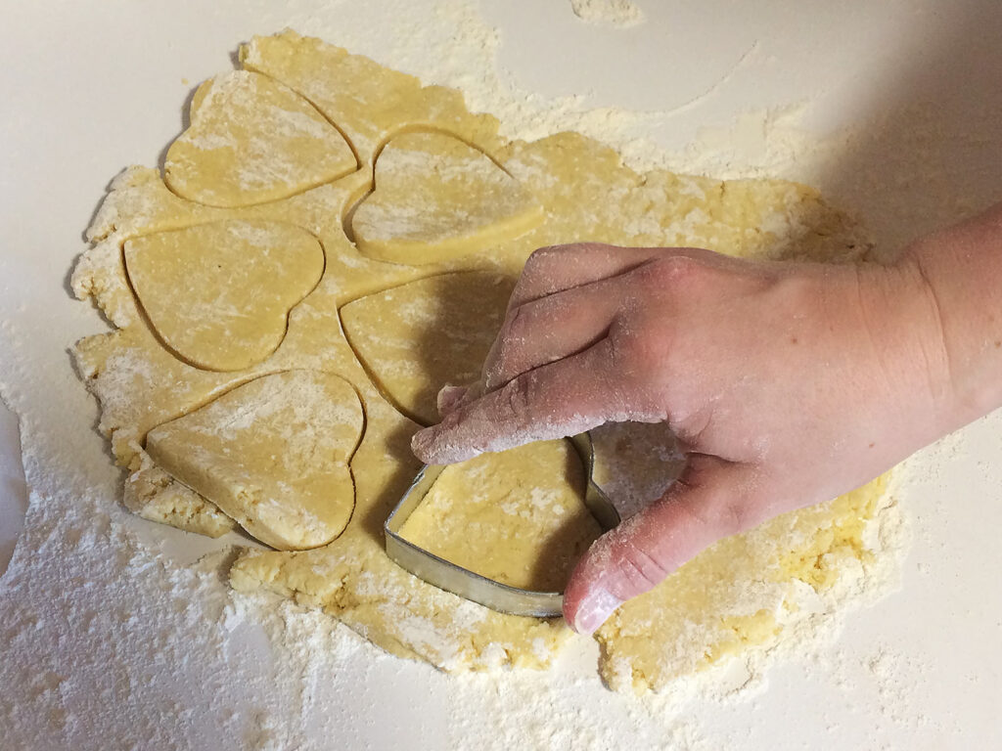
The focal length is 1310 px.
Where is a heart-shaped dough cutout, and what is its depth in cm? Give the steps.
Position in the image: (270, 455)
Endpoints: (147, 443), (346, 463)
Size in pixels = √((346 - 147)² + (463 - 443)²) = 200 px
Physical size ≈ 6.3 cm
Depth = focal length · physical size / size in pixels = 1310 · 6.3 / 200 = 41.3 cm
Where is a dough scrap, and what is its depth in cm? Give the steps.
Position in the image: (385, 453)
Endpoints: (102, 206), (866, 554)
Size in pixels = √((866 - 102)² + (554 - 206)²) = 840 px
Physical size ≈ 27.7 cm
Depth = focal length · physical size / size in pixels = 1310 · 27.7 / 840 = 43.2 cm
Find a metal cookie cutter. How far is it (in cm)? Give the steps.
Position in the image: (477, 581)
Endpoints: (390, 558), (617, 523)
Size in pixels = √((617 - 390)² + (558 - 523)²) = 230 px
Physical size ≈ 6.8 cm
Depth = focal length · physical size / size in pixels = 1310 · 6.8 / 230 = 38.7 cm
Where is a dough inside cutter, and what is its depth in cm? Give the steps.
Position in the image: (510, 515)
Endpoints: (404, 524), (588, 511)
Size in pixels = √((588 - 404)² + (524 - 511)²) = 184 px
Physical size ≈ 5.7 cm
Depth = focal length · physical size / size in pixels = 1310 · 5.7 / 184 = 40.6 cm
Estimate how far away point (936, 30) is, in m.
0.52
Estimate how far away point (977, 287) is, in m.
0.36
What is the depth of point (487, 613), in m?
0.39
